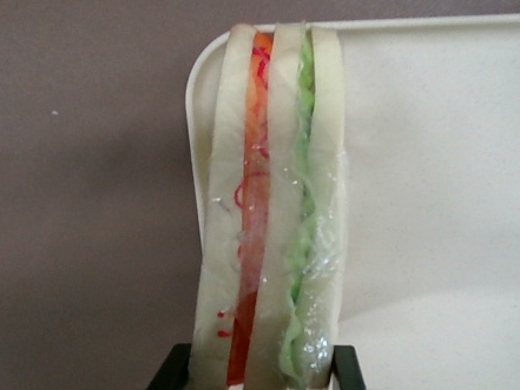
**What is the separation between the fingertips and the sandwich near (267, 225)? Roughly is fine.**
6 centimetres

